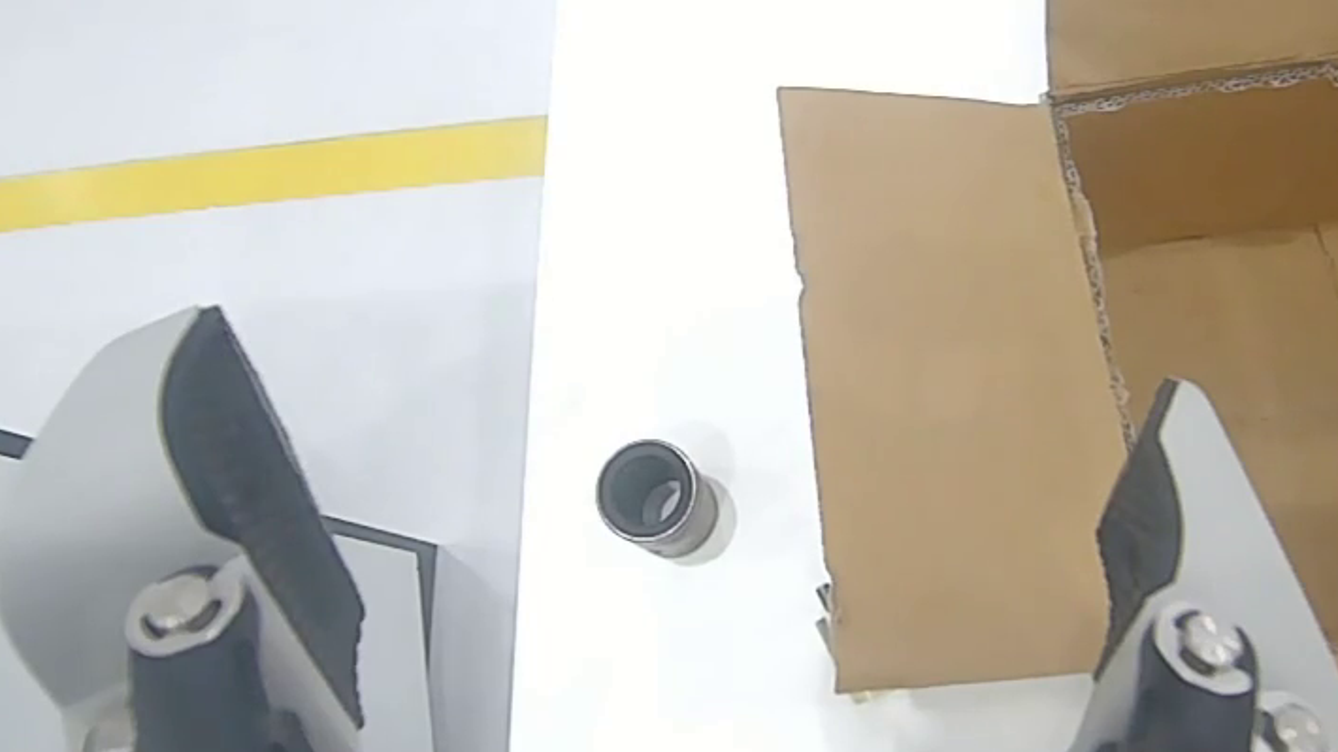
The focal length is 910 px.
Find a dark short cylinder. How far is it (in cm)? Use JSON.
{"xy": [654, 498], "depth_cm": 44.3}
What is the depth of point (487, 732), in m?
1.067
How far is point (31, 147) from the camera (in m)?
1.423
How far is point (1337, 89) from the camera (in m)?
0.389
